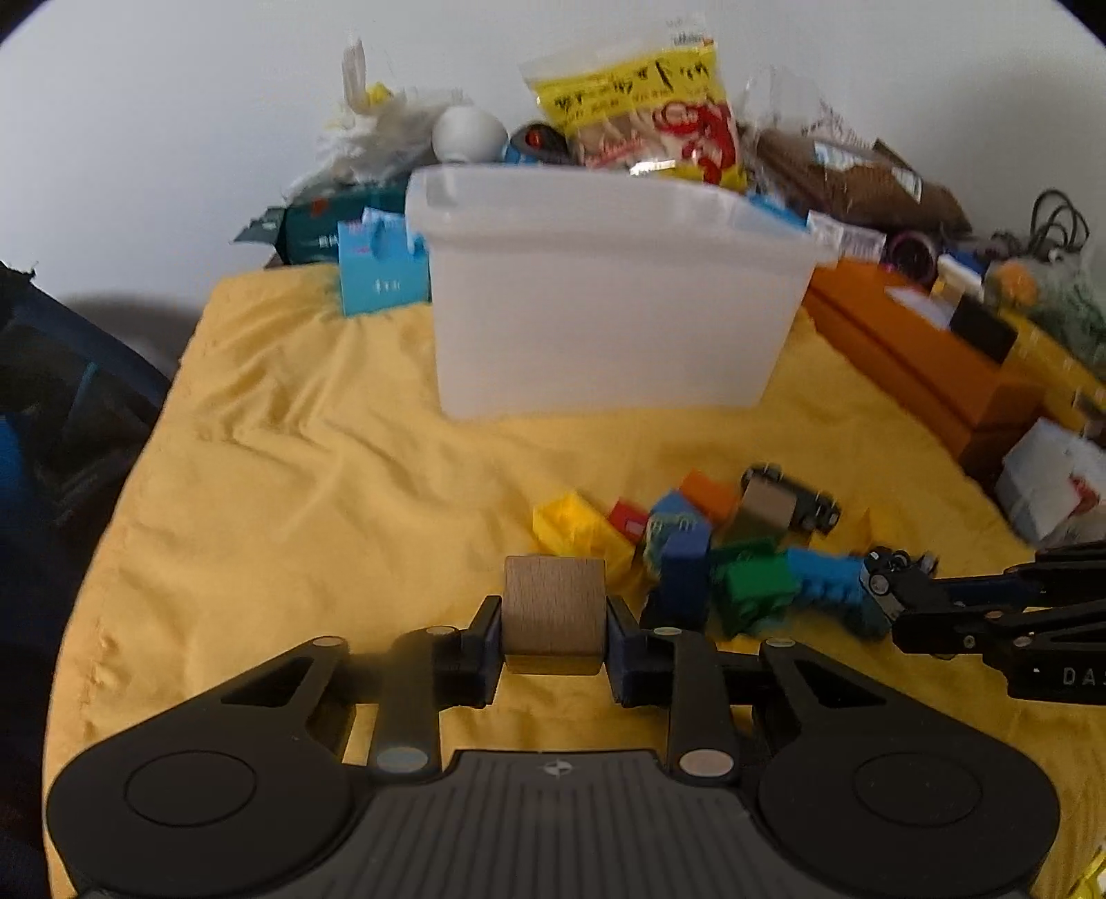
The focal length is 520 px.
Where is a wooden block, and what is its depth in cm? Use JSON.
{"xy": [554, 606], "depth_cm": 14.1}
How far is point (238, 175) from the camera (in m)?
0.56
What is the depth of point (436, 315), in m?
0.28
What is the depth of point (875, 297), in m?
0.43
